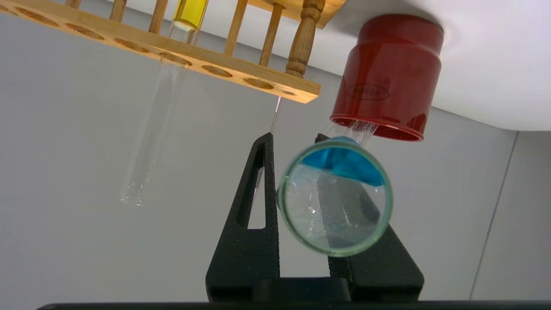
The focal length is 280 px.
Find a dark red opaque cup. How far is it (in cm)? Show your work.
Position in the image: (385, 95)
Opposite edges: (347, 62), (435, 87)
Span in the image = √((435 - 347)² + (87 - 62)²) = 91 px
Real span ≈ 7.4 cm
Distance = focal length · real span / span in the image = 280 · 7.4 / 91 = 22.8 cm
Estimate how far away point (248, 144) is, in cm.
40.7
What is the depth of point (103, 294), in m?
0.384
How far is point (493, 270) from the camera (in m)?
0.486
